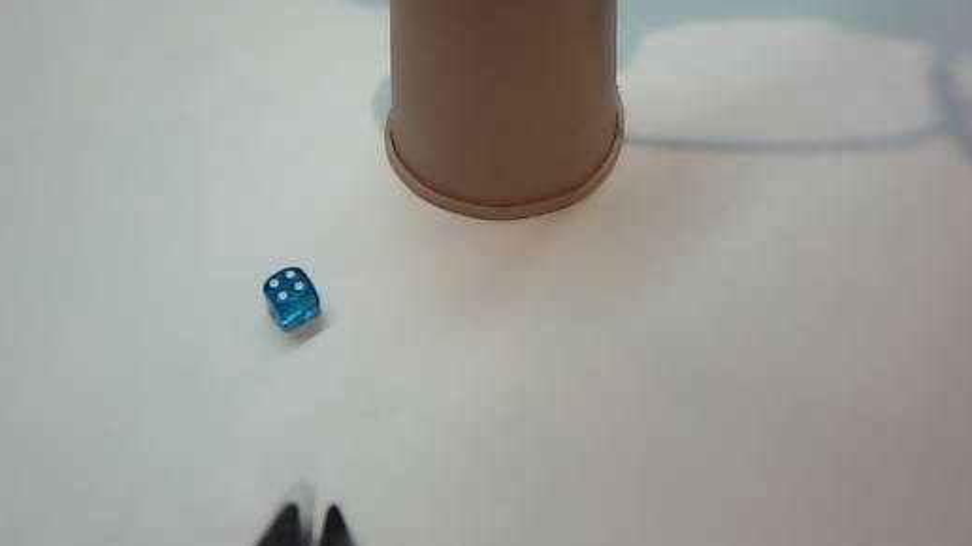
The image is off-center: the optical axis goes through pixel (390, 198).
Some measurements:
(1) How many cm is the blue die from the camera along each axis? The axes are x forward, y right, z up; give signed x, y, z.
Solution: [21.8, -2.5, -2.6]
